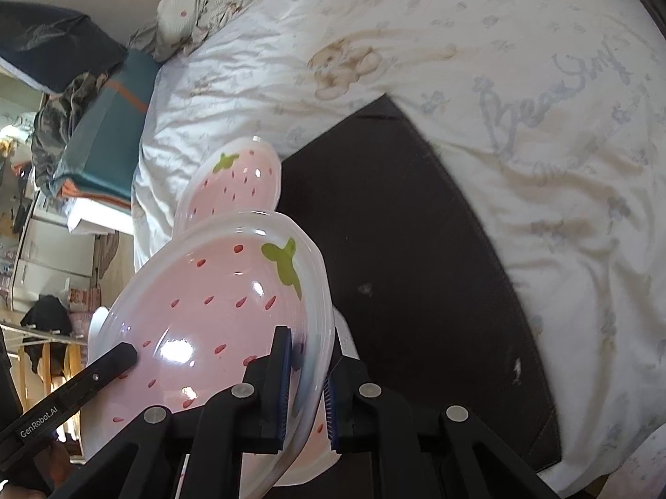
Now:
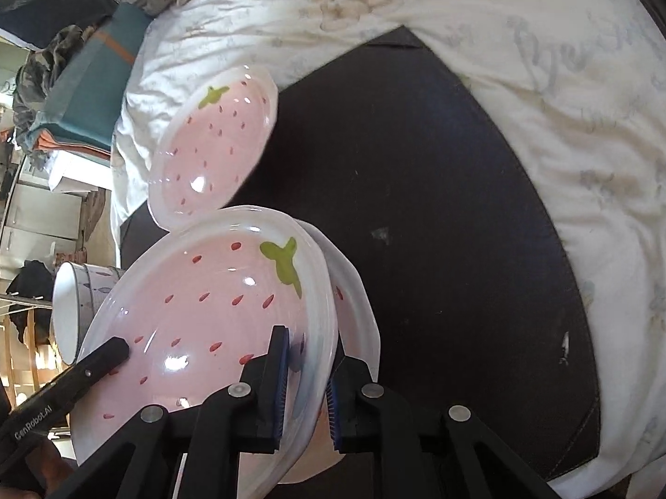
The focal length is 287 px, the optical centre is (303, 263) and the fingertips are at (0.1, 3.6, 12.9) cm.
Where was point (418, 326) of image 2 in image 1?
[395, 359]
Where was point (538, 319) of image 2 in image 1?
[493, 349]
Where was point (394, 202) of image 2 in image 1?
[376, 263]
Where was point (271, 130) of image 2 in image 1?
[277, 198]
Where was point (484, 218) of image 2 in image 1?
[446, 271]
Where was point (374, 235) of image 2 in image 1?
[360, 290]
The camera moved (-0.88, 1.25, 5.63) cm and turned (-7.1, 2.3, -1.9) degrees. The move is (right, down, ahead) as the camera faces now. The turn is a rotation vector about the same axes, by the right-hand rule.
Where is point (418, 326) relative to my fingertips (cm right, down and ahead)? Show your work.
Match in image 1: (395, 359)
Lens distortion: small
Without the rotation = (395, 359) rotated by (7.1, -2.3, 1.9) degrees = (377, 323)
Shift in x = 377 - 418 = -41 px
Pixels from centre = 377 - 303 = 74 px
Depth = (focal length × move right - pixels from centre × move ahead) / shift = (287 × (-0.88) - 74 × 5.63) / (-41) = (-252.56 - 416.62) / (-41) = -669.18 / (-41) = 16.3 cm
Right of the camera ≈ 7.0 cm
Down from the camera ≈ 3.9 cm
Offset = (right, down, depth) - fingertips = (7.0, 3.9, 16.3) - (0.1, 3.6, 12.9) = (6.9, 0.3, 3.4) cm
Between the fingers? no
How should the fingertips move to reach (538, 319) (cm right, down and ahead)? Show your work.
Match in image 1: (493, 349)
Lens distortion: too large to triangulate
Estimated depth ≈ 12.3 cm
Right of the camera ≈ 13.6 cm
Down from the camera ≈ 3.2 cm
Offset = (right, down, depth) - fingertips = (13.6, 3.2, 12.3) - (0.1, 3.6, 12.9) = (13.5, -0.4, -0.6) cm
Between the fingers? no
